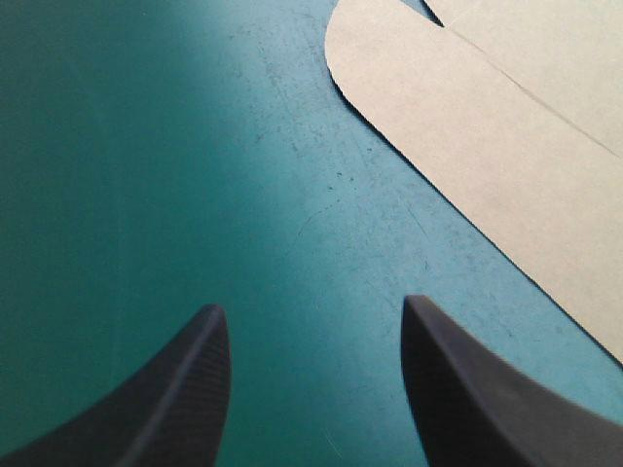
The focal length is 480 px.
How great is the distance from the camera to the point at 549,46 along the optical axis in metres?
0.375

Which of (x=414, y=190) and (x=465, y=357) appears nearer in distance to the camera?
(x=465, y=357)

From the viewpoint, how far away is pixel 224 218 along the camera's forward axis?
0.359 meters

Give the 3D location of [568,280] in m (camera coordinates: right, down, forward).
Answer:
(0.153, 0.042, 0.285)

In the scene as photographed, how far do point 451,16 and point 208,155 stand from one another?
23.7cm

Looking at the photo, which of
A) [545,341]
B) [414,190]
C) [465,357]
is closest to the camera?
[465,357]

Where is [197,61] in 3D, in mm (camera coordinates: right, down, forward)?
(-104, -140, 456)

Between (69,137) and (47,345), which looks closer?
(47,345)

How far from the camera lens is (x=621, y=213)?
0.299 metres

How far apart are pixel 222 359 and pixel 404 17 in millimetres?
388

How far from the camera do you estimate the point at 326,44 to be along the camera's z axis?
0.429 m

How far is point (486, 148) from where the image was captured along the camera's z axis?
341 millimetres

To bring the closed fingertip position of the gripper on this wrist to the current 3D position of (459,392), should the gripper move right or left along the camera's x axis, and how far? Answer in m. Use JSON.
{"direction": "right", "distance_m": 0.023}

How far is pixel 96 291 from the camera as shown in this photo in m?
0.352

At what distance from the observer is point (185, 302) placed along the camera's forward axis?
33.2 cm

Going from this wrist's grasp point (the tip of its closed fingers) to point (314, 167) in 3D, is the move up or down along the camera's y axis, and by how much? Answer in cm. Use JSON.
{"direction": "up", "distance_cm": 6.3}

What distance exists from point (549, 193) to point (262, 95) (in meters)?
0.237

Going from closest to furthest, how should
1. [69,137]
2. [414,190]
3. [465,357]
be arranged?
[465,357], [414,190], [69,137]

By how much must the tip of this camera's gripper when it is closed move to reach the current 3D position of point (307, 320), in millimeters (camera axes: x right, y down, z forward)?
(-2, 40, 187)

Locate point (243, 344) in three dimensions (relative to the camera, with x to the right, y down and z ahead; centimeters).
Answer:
(-4.1, 8.7, 30.8)

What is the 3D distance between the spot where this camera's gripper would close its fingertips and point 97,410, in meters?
0.056

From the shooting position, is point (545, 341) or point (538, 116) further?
point (538, 116)

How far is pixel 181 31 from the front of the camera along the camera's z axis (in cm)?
48.4

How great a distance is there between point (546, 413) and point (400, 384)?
0.222m

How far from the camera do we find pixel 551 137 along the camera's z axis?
1.099 ft

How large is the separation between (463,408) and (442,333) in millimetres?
19

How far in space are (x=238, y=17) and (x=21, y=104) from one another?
23.1cm
